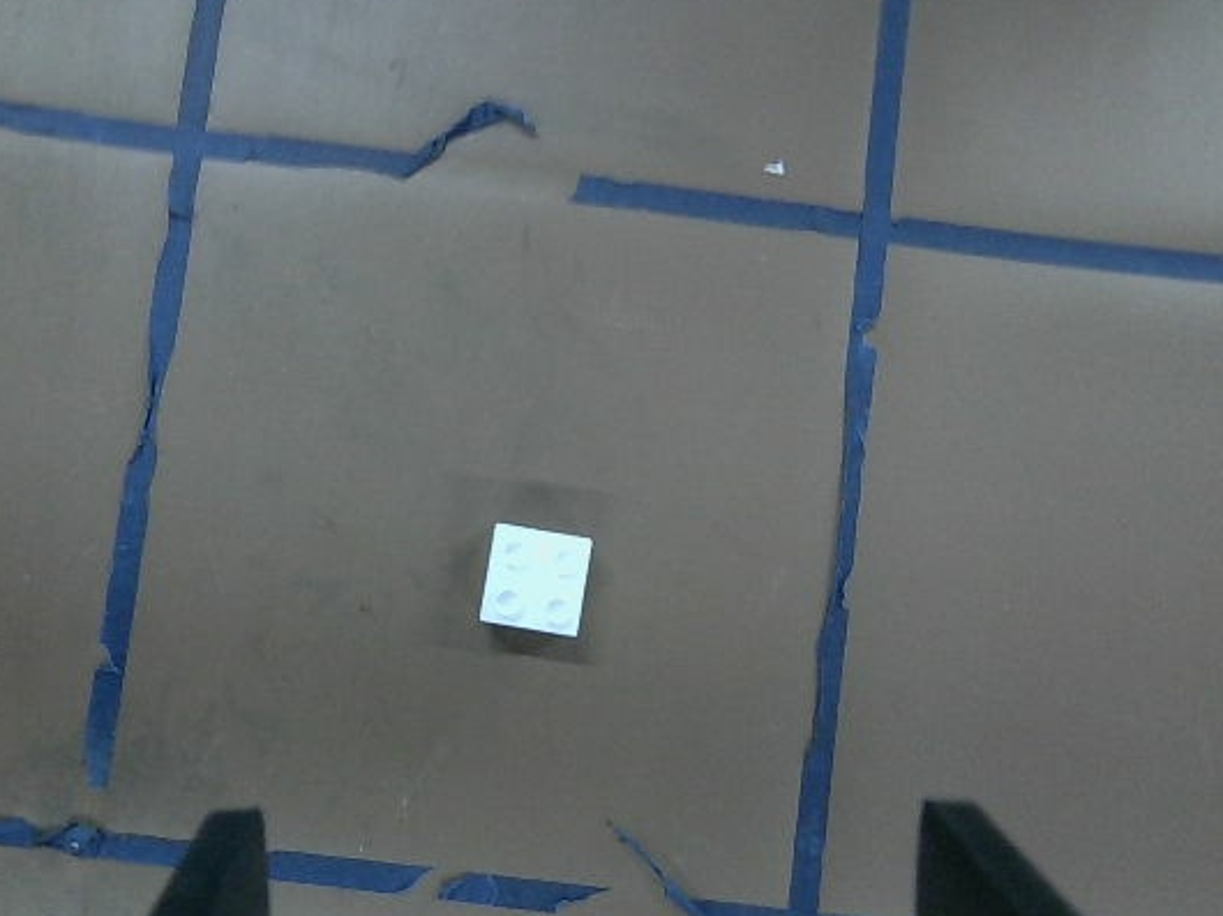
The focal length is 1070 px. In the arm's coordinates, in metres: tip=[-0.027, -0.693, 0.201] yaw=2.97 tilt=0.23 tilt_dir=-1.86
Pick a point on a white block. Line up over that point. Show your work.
White block: at (536, 566)
Where the gripper would land: (531, 689)
Gap right in the image ~ 0.001 m
Gap up in the image ~ 0.040 m
Image right, in the arm's axes = (cos(yaw), sin(yaw)) = (cos(2.97), sin(2.97)) = (-0.985, 0.171)
Image up, in the arm's axes = (-sin(yaw), cos(yaw)) = (-0.171, -0.985)
Move = gap right * image right + gap up * image up = 0.001 * (-0.985, 0.171) + 0.040 * (-0.171, -0.985) = (-0.008, -0.039) m
Target = tip + move = (-0.027, -0.693) + (-0.008, -0.039) = (-0.035, -0.732) m
Length of the move = sqrt((-0.008)**2 + (-0.039)**2) = 0.040 m
Lined up before the move (within 0.02 m)? 0.040 >= 0.02, so no
